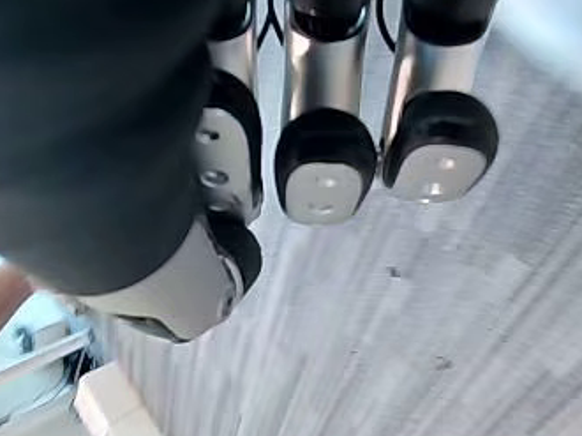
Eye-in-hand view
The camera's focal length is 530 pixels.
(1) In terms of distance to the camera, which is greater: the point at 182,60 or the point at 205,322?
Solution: point at 205,322
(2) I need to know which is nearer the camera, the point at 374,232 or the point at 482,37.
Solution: point at 482,37
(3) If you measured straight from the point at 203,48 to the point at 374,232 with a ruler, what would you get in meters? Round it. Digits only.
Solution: 0.88
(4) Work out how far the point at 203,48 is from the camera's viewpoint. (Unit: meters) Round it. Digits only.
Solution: 0.07
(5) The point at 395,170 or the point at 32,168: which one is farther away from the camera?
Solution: point at 395,170
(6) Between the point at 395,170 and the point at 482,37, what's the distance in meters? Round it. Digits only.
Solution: 0.03
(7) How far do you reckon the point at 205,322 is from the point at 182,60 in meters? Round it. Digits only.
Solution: 0.06
